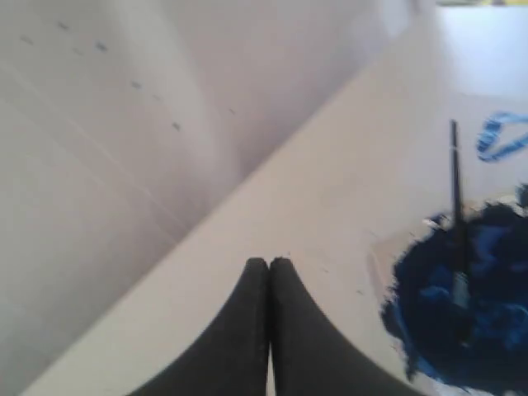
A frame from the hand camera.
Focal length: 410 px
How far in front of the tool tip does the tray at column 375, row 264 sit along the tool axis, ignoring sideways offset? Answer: 0.354m
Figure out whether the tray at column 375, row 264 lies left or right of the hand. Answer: right
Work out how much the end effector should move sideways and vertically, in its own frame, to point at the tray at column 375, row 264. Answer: right by 0.144m / down by 0.214m
